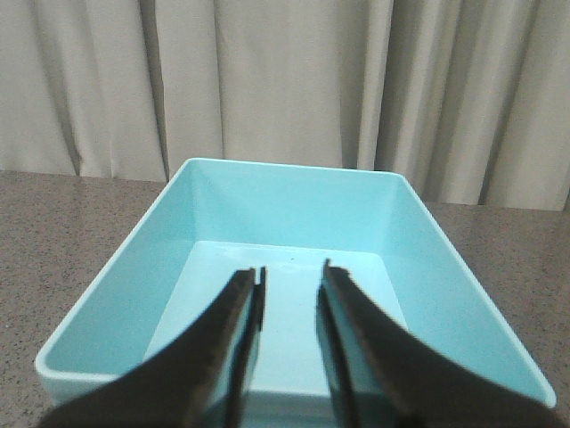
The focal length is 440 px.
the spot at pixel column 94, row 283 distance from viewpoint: 10 in.
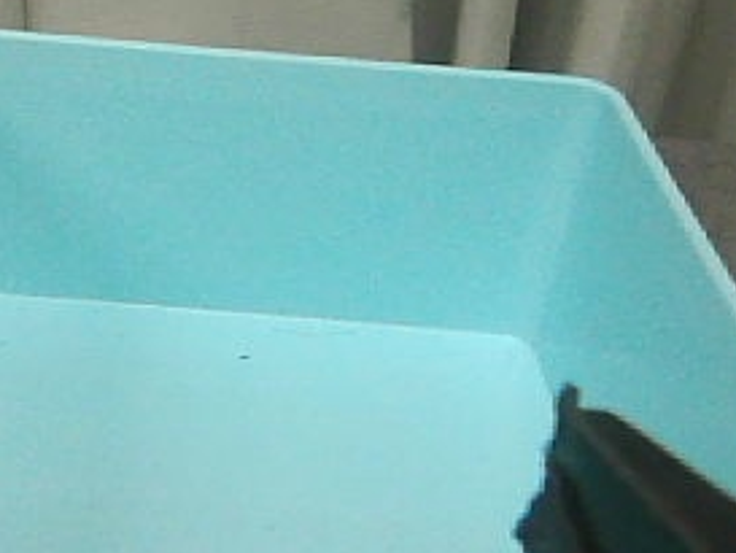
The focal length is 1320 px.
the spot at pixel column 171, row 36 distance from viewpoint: 24 in.
